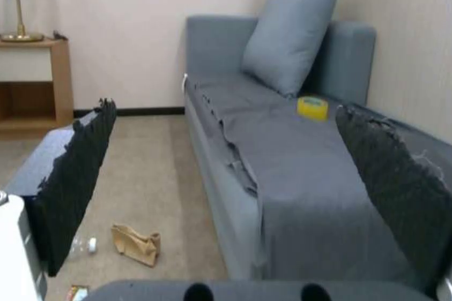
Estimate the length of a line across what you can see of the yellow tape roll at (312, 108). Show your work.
True size ≈ 11.6 cm
Opposite edges: (297, 105), (327, 111)
Size in pixels = √((327 - 297)² + (111 - 105)²) = 31 px
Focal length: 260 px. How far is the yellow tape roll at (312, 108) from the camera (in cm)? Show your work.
Depth = focal length · true size / size in pixels = 260 · 11.6 / 31 = 97.3 cm
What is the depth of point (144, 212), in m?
1.064
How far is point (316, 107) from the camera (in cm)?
103.2
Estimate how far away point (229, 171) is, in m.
0.691
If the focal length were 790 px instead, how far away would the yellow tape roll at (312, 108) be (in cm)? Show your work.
Depth = focal length · true size / size in pixels = 790 · 11.6 / 31 = 295.6 cm
